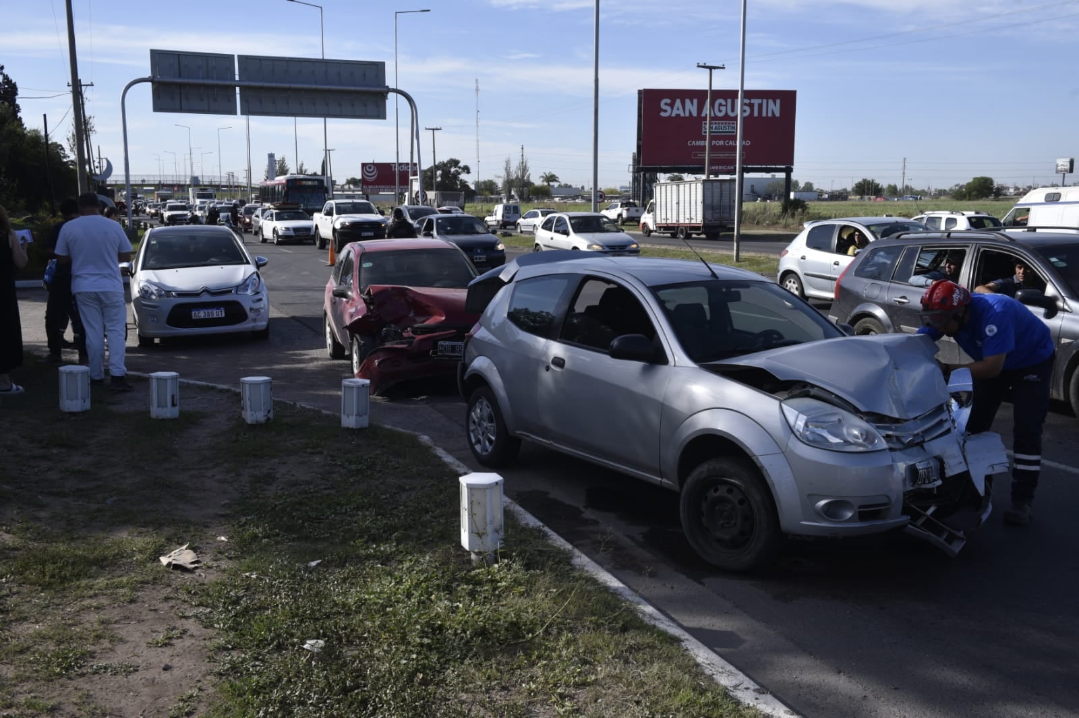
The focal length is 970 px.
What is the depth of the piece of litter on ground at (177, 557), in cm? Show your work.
Endpoints: (162, 565), (192, 550)
True span ≈ 17.7 cm
Span in pixels = sqrt((192 - 162)^2 + (565 - 550)^2) = 34 px
Distance from the camera = focal length * true span / span in pixels = 970 * 17.7 / 34 = 505.0 cm
